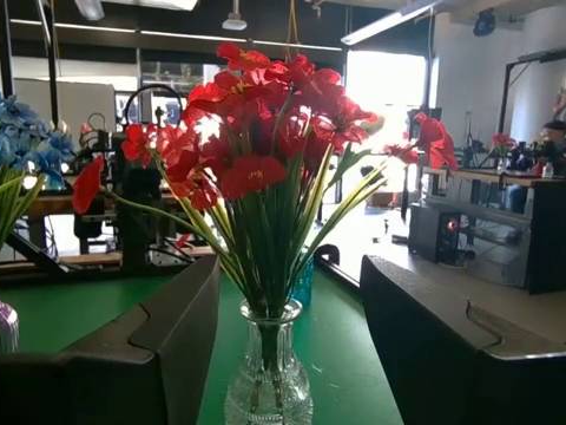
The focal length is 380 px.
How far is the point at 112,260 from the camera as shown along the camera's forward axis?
2.487 feet

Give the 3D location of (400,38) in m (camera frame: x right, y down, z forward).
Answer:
(1.386, -2.064, 4.582)

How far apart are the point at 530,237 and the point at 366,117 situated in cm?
334.6

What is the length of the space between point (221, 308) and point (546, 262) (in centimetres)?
332.1

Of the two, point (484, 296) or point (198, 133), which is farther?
point (484, 296)

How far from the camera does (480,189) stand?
3.550 metres

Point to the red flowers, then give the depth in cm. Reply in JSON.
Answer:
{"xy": [265, 130], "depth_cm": 23.3}

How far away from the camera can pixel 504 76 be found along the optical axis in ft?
13.372

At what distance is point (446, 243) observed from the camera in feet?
12.004

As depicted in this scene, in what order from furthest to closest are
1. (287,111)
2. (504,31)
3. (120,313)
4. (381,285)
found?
(504,31) > (120,313) > (287,111) > (381,285)

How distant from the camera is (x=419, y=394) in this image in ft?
0.253

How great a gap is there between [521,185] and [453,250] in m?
0.851

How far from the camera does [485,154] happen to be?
3.885 meters

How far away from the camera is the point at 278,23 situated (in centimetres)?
454.9

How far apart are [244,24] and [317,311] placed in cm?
454.0

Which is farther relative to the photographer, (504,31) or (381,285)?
(504,31)

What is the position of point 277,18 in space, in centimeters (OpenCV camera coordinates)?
(-6.8, -231.3, 453.5)

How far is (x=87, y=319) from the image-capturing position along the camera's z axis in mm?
534
